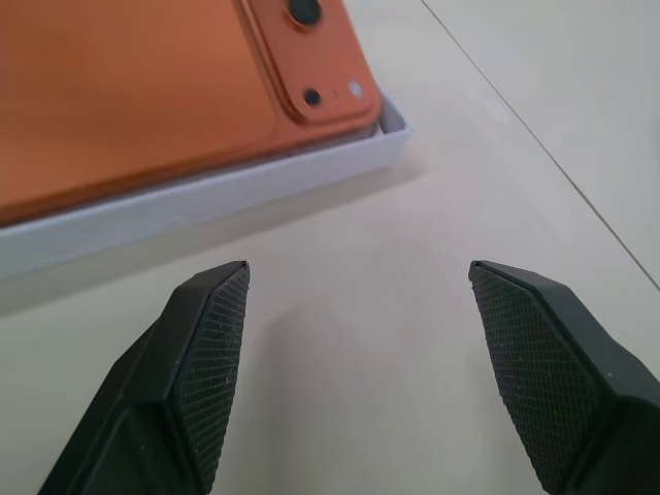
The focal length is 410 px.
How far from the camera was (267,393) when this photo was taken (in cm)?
10.8

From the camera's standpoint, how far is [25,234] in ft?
0.36

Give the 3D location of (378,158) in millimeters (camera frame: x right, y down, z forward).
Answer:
(22, -36, 167)

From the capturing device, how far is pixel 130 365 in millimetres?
61

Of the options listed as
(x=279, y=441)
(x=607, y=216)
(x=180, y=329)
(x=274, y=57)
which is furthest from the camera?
(x=607, y=216)

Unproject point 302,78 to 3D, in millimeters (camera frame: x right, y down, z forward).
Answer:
(-8, -60, 146)

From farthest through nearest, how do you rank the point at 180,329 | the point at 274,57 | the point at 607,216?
1. the point at 607,216
2. the point at 274,57
3. the point at 180,329

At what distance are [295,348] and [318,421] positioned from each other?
0.02 metres

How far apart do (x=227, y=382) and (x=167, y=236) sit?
6.7cm

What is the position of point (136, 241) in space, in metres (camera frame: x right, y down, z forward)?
(-0.059, -0.002, 0.128)

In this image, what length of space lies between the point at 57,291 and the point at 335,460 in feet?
0.29

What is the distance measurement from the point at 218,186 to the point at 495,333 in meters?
0.09

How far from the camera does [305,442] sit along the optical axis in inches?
4.01

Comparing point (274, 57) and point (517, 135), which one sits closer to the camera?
point (274, 57)

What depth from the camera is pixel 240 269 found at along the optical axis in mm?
98

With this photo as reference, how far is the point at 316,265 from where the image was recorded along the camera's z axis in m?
0.14

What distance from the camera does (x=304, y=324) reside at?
12.5cm

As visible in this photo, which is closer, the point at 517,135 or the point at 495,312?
the point at 495,312

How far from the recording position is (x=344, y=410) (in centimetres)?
11.1

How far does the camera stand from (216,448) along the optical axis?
72mm

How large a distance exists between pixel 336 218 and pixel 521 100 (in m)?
0.15

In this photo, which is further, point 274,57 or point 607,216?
point 607,216
